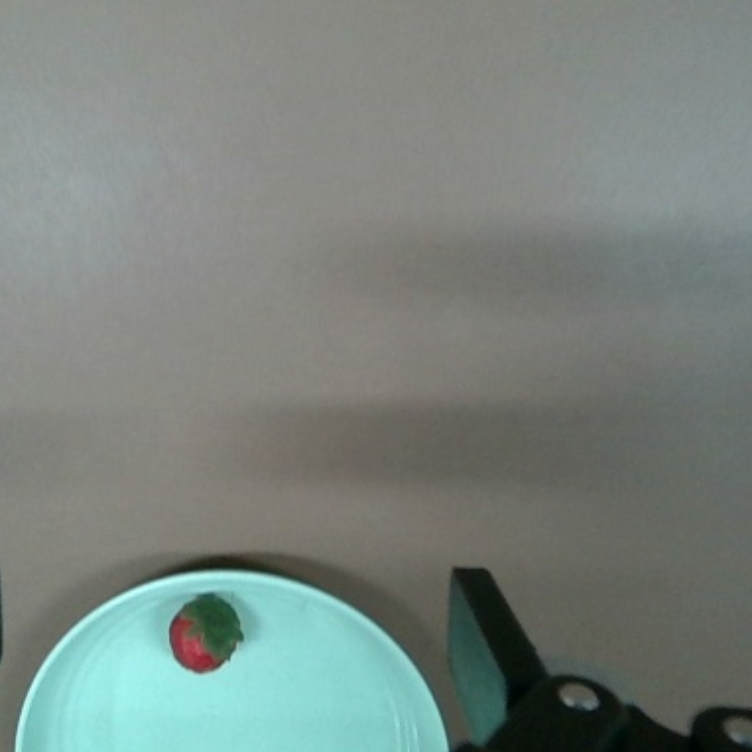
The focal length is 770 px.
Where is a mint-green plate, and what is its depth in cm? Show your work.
Location: (317, 701)
Opposite edges: (36, 678), (422, 678)
Apparent span = 422 − 36 = 386 px
True span ≈ 17.3 cm
Distance from the camera = focal length × true span / apparent span = 770 × 17.3 / 386 = 34.5 cm
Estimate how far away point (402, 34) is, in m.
0.32
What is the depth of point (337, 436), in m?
0.35
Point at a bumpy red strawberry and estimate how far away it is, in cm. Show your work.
Location: (203, 632)
Opposite edges: (178, 660), (231, 608)
Apparent span = √((231 − 178)² + (660 − 608)²) = 74 px
True span ≈ 3.2 cm
Distance from the camera = focal length × true span / apparent span = 770 × 3.2 / 74 = 33.3 cm
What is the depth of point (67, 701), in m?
0.36
